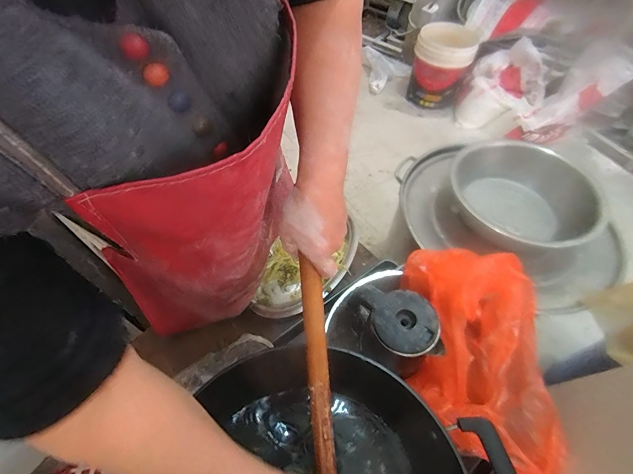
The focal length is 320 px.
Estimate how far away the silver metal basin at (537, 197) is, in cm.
76.9
